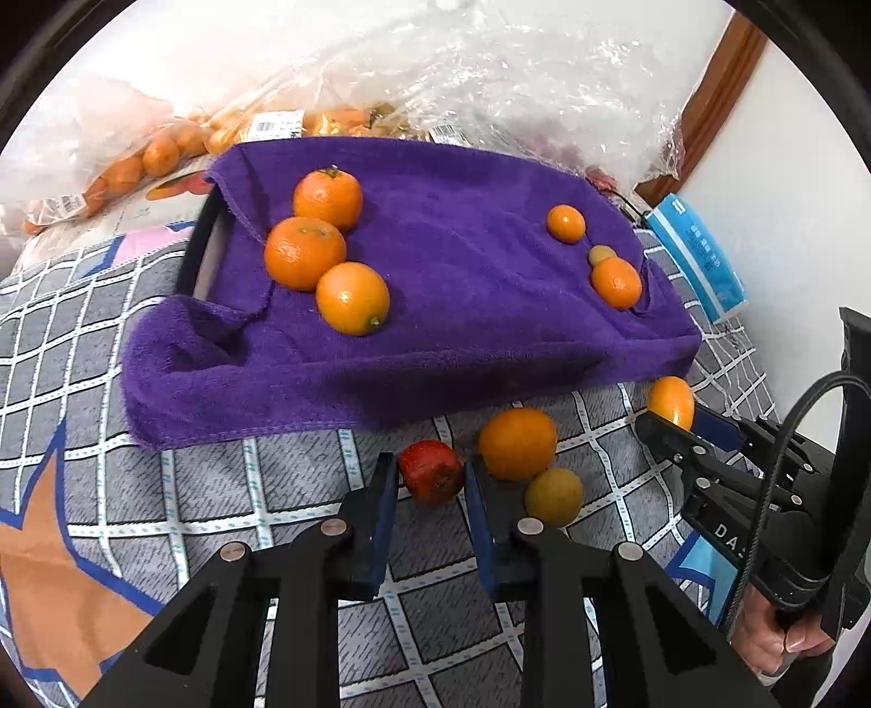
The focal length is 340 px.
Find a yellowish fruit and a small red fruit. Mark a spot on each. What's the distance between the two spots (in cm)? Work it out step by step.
Yellowish fruit: at (554, 496), depth ≈ 12.7 cm
Small red fruit: at (436, 461), depth ≈ 11.5 cm
Gap in the image plane ≈ 5.4 cm
Depth gap = 12.7 - 11.5 = 1.2 cm
Total distance = √(gap in the image plane² + depth gap²) = √(5.4² + 1.2²) = 5.5 cm
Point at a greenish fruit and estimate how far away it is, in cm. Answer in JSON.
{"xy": [602, 254], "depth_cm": 22.8}
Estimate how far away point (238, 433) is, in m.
0.12
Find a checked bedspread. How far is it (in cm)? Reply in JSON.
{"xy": [218, 490], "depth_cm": 11.1}
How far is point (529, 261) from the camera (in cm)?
21.9
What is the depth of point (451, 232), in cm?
20.9
